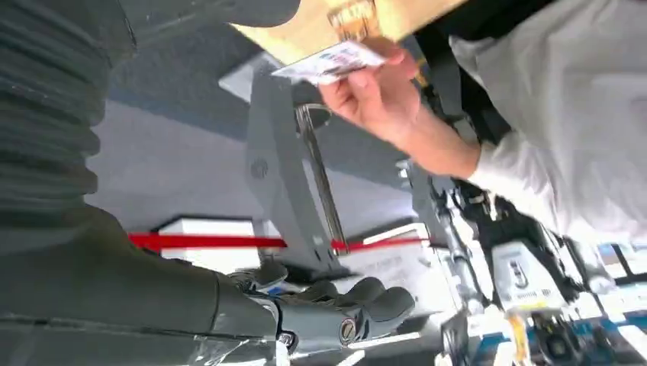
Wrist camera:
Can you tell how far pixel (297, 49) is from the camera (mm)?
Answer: About 429 mm.
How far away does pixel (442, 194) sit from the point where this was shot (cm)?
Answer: About 204 cm.
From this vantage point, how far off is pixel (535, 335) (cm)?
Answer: About 171 cm.
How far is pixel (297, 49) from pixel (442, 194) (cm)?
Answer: About 180 cm.
